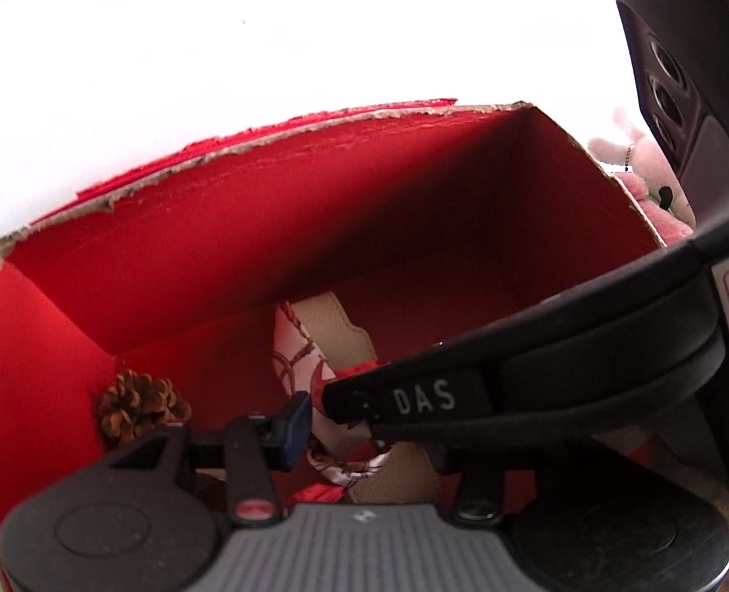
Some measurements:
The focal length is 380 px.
<question>The spot at pixel <152, 352> — depth? Round it. Answer in a sentence.</question>
<answer>The distance between the lens and the spot at pixel <152, 352> is 21 centimetres.</answer>
<question>Please report the distance between the lens and the spot at pixel <409, 281>. Round it. Answer in a sentence.</question>
<answer>Relative to the camera, the spot at pixel <409, 281> sits at a depth of 25 centimetres.</answer>
<question>Relative to the camera, is the spot at pixel <367, 584> farther off than the spot at pixel <484, 209>? Return a boolean.</question>
<answer>False</answer>
<question>Compared with the spot at pixel <632, 229>, is the spot at pixel <188, 67> closer to the camera? Return a boolean.</question>
<answer>False</answer>
<question>Work out how far the spot at pixel <479, 15> is from the camera's viewpoint. Round it. Tell me briefly.</question>
<answer>The spot at pixel <479, 15> sits 22 centimetres from the camera.</answer>
<question>How much distance lies between the spot at pixel <479, 15> and the spot at pixel <188, 67>, point to point? Round it. Answer in a sentence.</question>
<answer>As the crow flies, the spot at pixel <479, 15> to the spot at pixel <188, 67> is 21 centimetres.</answer>
<question>So how far is the spot at pixel <367, 584> from the spot at pixel <409, 281>? Round it. Answer in a sentence.</question>
<answer>The 3D distance between the spot at pixel <367, 584> and the spot at pixel <409, 281> comes to 22 centimetres.</answer>
<question>how far apart the spot at pixel <152, 352> and the spot at pixel <484, 209>
Round it. Answer in a sentence.</question>
<answer>The distance of the spot at pixel <152, 352> from the spot at pixel <484, 209> is about 23 centimetres.</answer>
